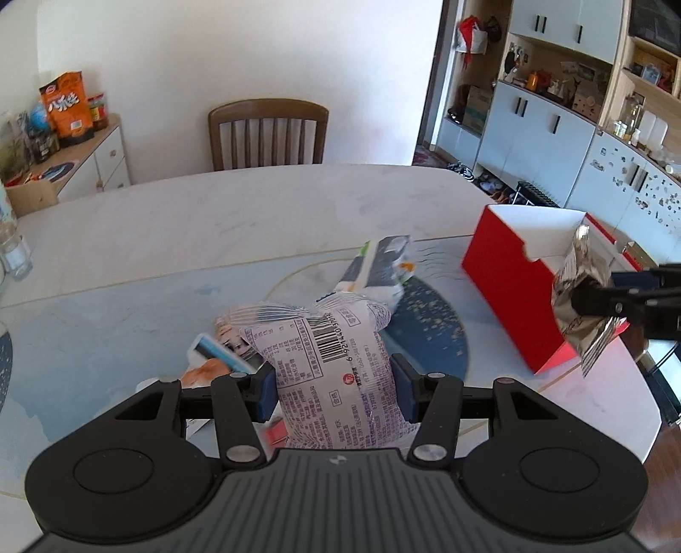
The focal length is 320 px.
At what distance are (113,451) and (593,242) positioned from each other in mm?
664

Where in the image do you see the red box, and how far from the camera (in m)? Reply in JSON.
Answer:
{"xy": [510, 294], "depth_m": 0.363}

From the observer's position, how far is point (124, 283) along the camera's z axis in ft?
1.199

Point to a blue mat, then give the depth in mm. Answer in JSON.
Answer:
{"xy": [429, 336], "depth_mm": 359}

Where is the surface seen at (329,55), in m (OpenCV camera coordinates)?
(-0.031, -0.883, 1.004)

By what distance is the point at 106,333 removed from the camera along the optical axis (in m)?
0.306

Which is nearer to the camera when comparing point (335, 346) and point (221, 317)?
point (335, 346)

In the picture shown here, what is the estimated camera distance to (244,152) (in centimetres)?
115.5

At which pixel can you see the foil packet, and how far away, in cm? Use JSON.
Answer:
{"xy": [562, 306], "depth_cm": 16.5}

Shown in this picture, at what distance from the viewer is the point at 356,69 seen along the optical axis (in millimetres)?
1077

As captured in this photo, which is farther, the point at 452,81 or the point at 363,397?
the point at 452,81

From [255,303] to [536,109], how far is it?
2.448 meters

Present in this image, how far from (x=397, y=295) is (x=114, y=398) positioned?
0.319 m

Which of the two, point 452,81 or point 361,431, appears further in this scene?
point 452,81

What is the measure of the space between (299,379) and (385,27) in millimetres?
1371

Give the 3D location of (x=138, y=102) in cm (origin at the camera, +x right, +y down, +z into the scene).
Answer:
(-74.5, -68.0, 88.0)

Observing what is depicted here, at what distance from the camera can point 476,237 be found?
41.7 cm

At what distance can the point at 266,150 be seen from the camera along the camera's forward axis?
117.8cm

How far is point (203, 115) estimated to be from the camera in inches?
40.26

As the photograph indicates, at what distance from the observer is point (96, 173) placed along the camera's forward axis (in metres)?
0.722
